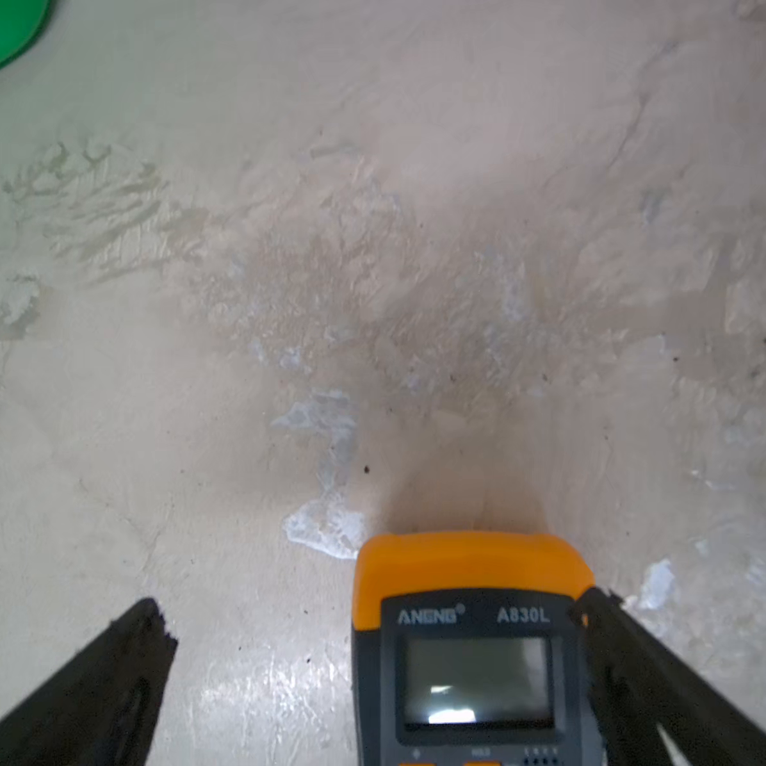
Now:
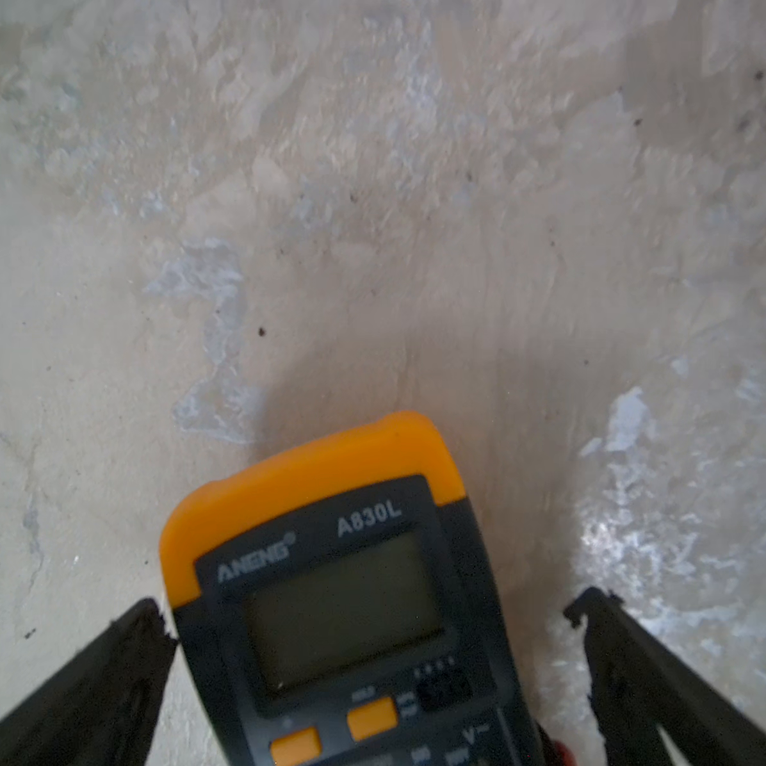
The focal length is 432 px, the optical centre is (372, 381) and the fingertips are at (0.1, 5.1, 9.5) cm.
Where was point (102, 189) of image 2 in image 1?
[252, 339]
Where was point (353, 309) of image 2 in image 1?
[443, 463]
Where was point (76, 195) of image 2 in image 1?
[230, 340]
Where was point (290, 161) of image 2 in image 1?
[405, 343]
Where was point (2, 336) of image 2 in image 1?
[147, 439]
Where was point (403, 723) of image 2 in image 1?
out of view
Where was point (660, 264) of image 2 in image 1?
[688, 466]
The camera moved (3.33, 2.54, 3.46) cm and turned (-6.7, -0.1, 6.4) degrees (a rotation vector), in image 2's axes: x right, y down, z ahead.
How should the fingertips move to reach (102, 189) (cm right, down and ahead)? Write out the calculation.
Match in image 1: (252, 339)
Lens distortion: small
With the camera's turn undone = (252, 339) rotated by (6.7, 0.1, -6.4) degrees = (244, 301)
Disparity in x = 244 - 102 = 142 px
Pixels from centre = 244 - 372 = -128 px
Depth = (focal length × move right - pixels from centre × move ahead) / disparity = (432 × 3.33 - (-128) × 3.46) / 142 = (1438.56 - (-442.88)) / 142 = 1881.44 / 142 = 13.2 cm
Right of the camera ≈ -8.3 cm
Down from the camera ≈ -5.5 cm
Offset = (right, down, depth) - fingertips = (-8.3, -5.5, 13.2) - (0.1, 5.1, 9.5) = (-8.4, -10.6, 3.7) cm
Would closing now pinch that exact spot? no
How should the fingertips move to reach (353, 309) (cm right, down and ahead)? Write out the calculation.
Match in image 1: (443, 463)
Lens distortion: small
With the camera's turn undone = (443, 463) rotated by (6.7, 0.1, -6.4) degrees = (449, 403)
Disparity in x = 449 - 353 = 96 px
Pixels from centre = 449 - 372 = 77 px
Depth = (focal length × move right - pixels from centre × move ahead) / disparity = (432 × 3.33 - 77 × 3.46) / 96 = (1438.56 - 266.42) / 96 = 1172.14 / 96 = 12.2 cm
Right of the camera = (x - centre x) × depth / focal length = (353 - 372) × 12.2 / 432 = -0.5 cm
Down from the camera = (y - centre y) × depth / focal length = (309 - 381) × 12.2 / 432 = -2.0 cm
Offset = (right, down, depth) - fingertips = (-0.5, -2.0, 12.2) - (0.1, 5.1, 9.5) = (-0.6, -7.1, 2.7) cm
Would closing now pinch that exact spot? no
